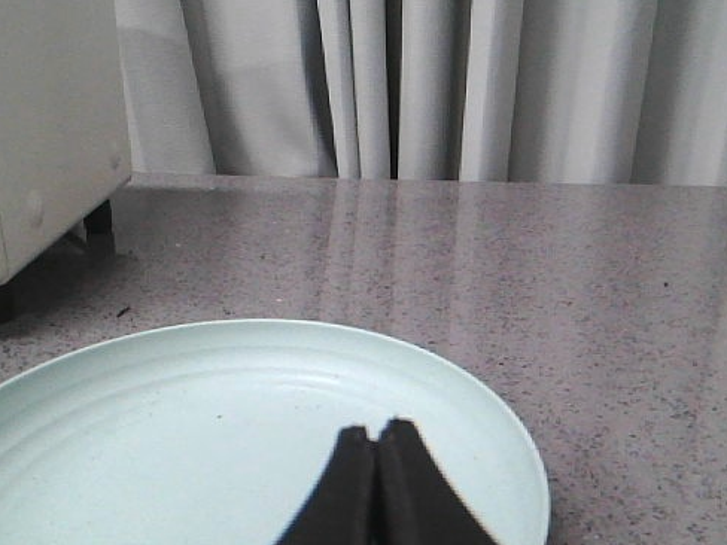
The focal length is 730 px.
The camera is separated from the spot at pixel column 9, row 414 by twenty-seven centimetres.
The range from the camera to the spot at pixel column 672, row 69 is sixty-seven centimetres.
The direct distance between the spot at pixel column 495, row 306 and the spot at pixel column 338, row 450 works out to thirty-two centimetres.
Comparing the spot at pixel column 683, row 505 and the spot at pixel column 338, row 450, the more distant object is the spot at pixel column 683, row 505.
